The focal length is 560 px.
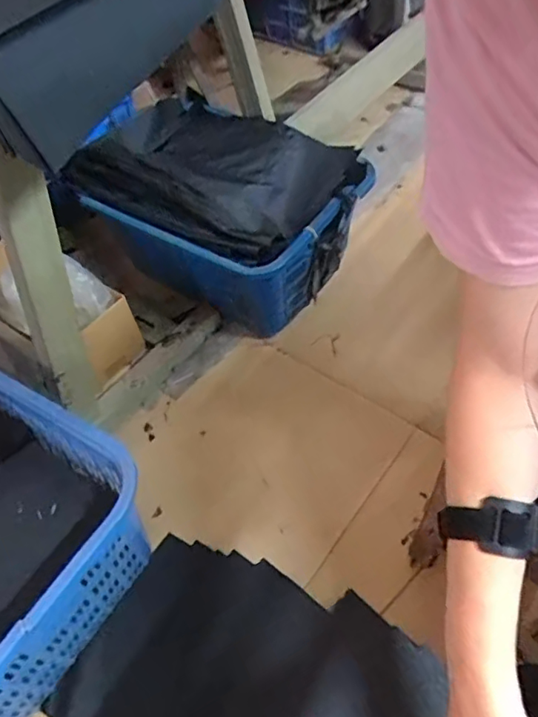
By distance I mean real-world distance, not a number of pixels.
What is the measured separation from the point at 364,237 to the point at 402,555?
772 millimetres

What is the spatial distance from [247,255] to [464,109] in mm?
744

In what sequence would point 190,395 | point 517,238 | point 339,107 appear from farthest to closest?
point 339,107 → point 190,395 → point 517,238

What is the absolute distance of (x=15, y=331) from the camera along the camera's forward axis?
1.108 metres

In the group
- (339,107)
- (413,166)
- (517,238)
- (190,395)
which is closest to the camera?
(517,238)

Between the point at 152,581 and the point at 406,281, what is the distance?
2.675 ft

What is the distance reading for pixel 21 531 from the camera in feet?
2.741

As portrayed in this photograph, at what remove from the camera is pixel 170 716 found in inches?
31.77

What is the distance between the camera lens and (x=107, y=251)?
1.387 metres

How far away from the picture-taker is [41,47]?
538 mm

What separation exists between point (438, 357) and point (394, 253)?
11.39 inches

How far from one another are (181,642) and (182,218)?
71.3cm

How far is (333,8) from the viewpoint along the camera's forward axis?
1.053m

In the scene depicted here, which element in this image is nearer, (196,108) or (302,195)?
(302,195)

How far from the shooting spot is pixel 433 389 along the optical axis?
111.2cm

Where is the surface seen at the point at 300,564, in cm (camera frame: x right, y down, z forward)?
(5.3, 34.8, 95.1)

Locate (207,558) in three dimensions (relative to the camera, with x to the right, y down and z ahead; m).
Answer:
(-0.104, 0.342, 0.957)

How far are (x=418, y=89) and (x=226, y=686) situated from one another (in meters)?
1.512

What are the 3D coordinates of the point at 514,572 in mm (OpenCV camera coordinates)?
(159, 139, 364)

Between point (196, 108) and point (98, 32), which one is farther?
point (196, 108)

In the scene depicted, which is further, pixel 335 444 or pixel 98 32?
pixel 335 444

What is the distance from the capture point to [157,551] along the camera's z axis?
0.975 metres

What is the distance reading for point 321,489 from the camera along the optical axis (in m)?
1.024
